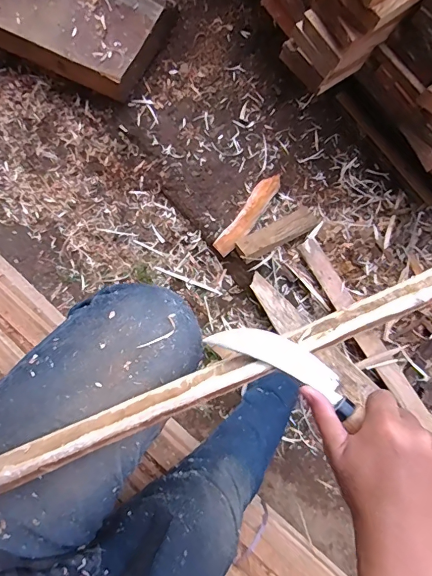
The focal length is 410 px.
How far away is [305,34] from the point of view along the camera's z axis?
825 mm

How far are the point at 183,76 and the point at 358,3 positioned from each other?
58.1 centimetres

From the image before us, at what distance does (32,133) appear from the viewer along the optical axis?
3.915 ft

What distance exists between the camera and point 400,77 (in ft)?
2.80

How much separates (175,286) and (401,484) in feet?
2.98

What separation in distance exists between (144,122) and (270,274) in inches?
21.56

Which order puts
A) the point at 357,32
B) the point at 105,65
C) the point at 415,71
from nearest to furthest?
the point at 357,32 < the point at 415,71 < the point at 105,65

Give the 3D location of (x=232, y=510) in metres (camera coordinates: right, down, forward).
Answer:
(0.025, 0.342, 0.625)

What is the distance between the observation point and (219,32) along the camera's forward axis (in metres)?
1.14

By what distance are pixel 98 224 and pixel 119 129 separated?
27.3 cm

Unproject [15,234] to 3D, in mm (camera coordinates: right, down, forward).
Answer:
(-517, -138, 1041)

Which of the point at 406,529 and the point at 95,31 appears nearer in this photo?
the point at 406,529

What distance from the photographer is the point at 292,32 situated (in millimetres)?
852

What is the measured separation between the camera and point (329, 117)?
112.5 cm

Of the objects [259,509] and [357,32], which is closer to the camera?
[357,32]

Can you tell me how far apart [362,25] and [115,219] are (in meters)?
0.75

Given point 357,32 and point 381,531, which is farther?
point 357,32

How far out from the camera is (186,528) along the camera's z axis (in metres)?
0.56

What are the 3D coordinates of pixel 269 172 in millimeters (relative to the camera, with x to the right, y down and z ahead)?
(144, -314, 1109)

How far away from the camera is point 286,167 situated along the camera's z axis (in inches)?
43.88

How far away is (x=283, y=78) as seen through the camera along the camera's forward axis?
1.13m

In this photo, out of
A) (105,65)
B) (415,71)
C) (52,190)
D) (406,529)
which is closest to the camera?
(406,529)

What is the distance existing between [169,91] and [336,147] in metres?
0.49
